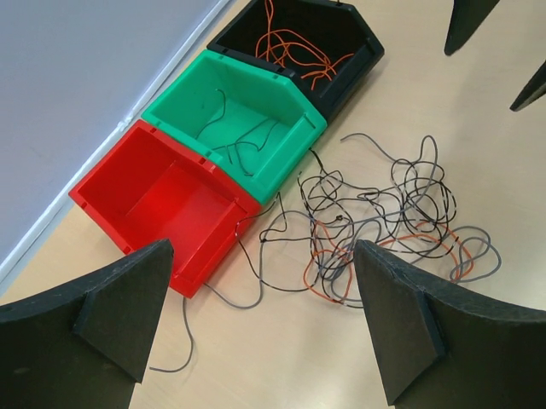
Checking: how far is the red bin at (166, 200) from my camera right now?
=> 16.7 in.
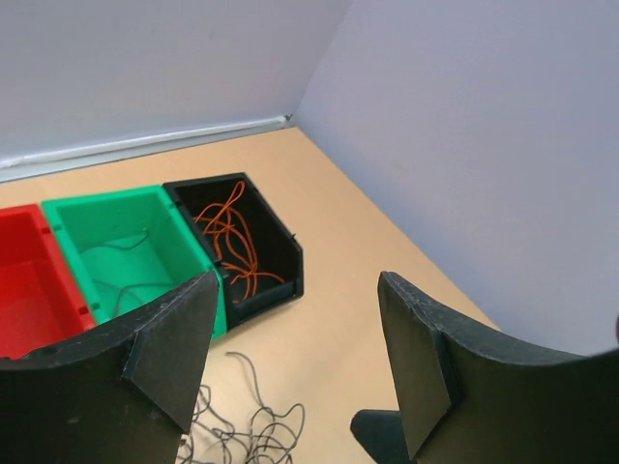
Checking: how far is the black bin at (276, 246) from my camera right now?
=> 19.5 in.
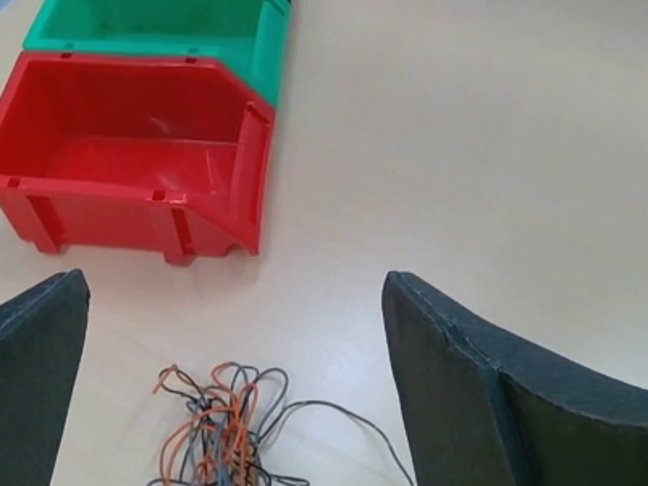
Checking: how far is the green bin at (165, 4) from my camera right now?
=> 20.1 in.
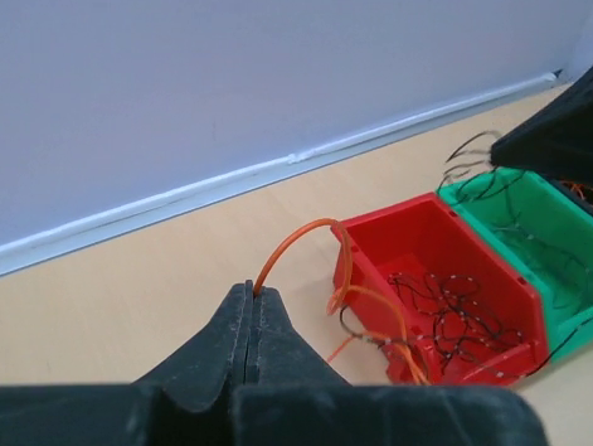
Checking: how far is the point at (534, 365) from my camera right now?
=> 16.5 in.
